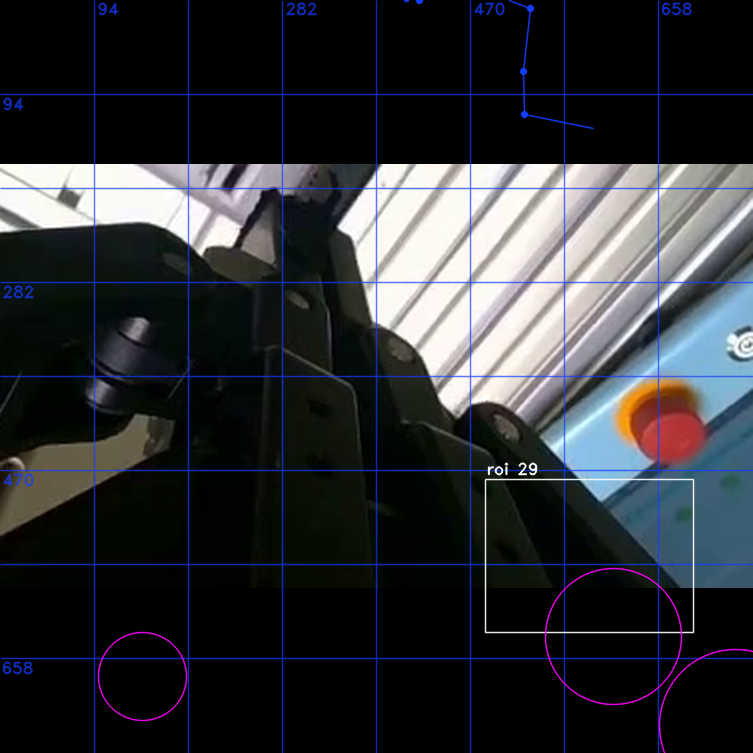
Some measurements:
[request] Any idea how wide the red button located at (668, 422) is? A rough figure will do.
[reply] 1 inch, roughly.
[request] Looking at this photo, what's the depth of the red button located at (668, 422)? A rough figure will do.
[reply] Depth: 13 inches.
